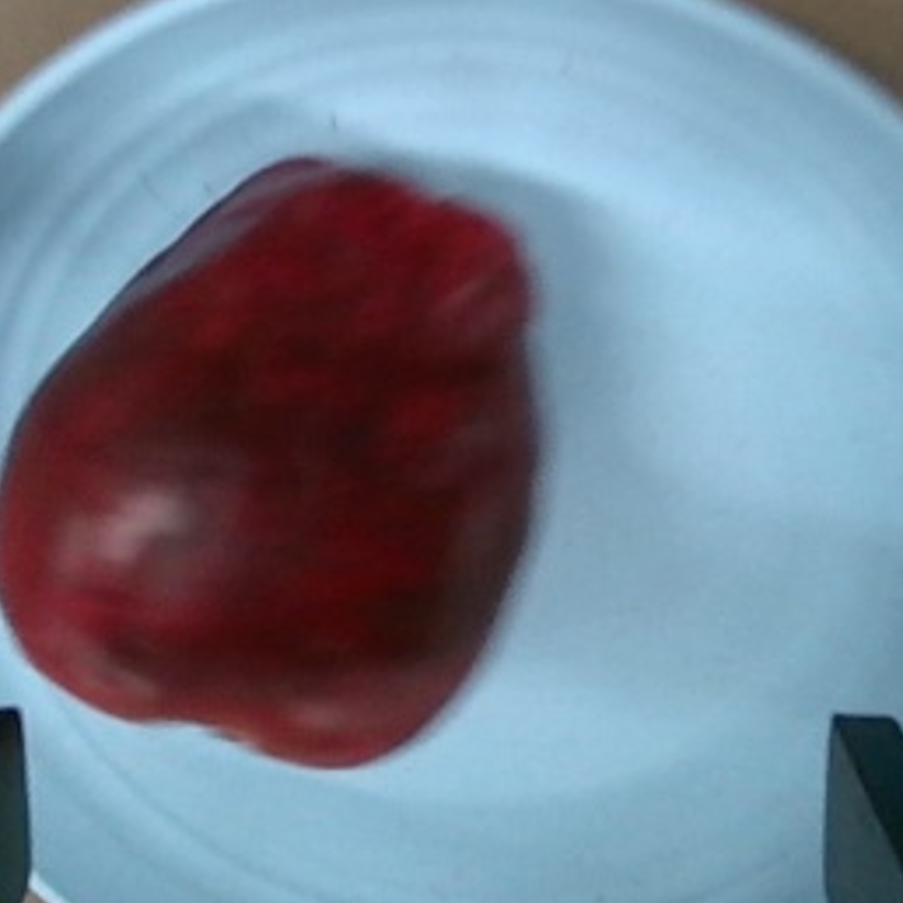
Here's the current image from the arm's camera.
would the dark red apple be more than 0.2 meters across

No.

Find the real distance, not the image one, between the light blue plate located at (x=848, y=369) and the dark red apple located at (x=274, y=463). (Unit: meters)

~0.094 meters.

From where the camera stands, is the light blue plate or the dark red apple closer?

The dark red apple.

